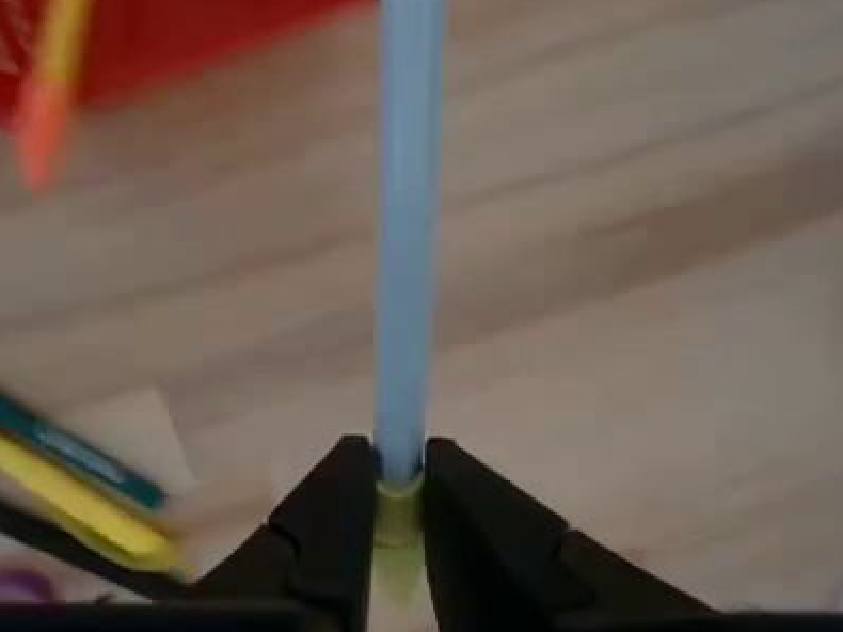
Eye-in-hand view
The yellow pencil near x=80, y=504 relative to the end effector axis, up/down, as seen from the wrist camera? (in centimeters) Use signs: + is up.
-7.5
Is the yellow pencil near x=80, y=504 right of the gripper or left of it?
left
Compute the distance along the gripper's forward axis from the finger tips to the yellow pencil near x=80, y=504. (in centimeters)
11.3
